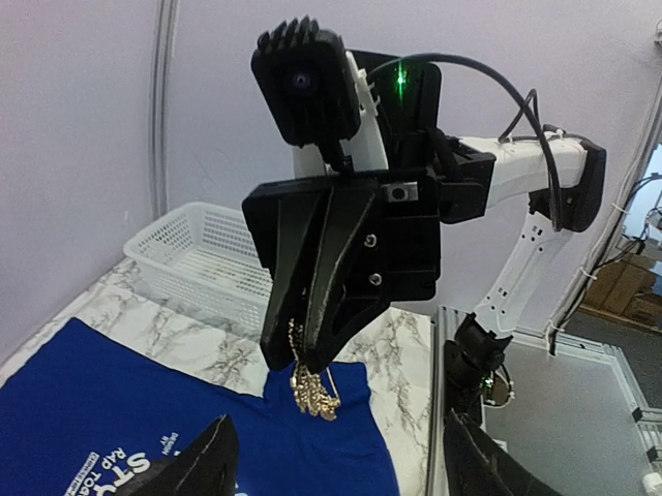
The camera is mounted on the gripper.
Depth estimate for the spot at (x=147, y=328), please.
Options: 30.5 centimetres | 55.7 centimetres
55.7 centimetres
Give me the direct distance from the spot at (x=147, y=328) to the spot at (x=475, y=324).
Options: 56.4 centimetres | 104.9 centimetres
56.4 centimetres
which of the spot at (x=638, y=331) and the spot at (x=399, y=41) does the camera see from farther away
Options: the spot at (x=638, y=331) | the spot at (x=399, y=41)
the spot at (x=638, y=331)
